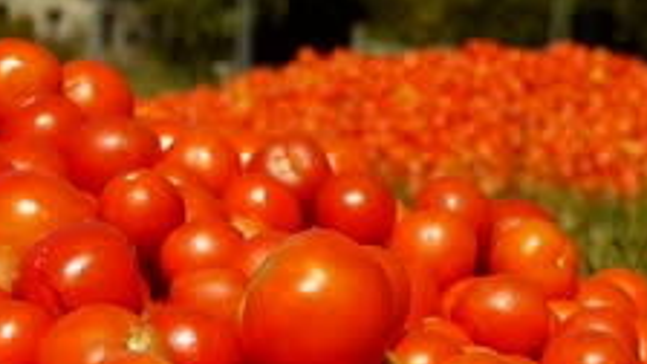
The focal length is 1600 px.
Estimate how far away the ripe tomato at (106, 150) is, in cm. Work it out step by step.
Edges: (65, 154), (159, 154)
True size ~ 5.5 cm
Size in the image = 159 - 65 = 94 px
Distance = focal length * true size / size in the image = 1600 * 5.5 / 94 = 93.6 cm
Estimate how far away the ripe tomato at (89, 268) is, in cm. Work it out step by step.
Edges: (15, 286), (147, 286)
True size ~ 6.3 cm
Size in the image = 147 - 15 = 132 px
Distance = focal length * true size / size in the image = 1600 * 6.3 / 132 = 76.4 cm
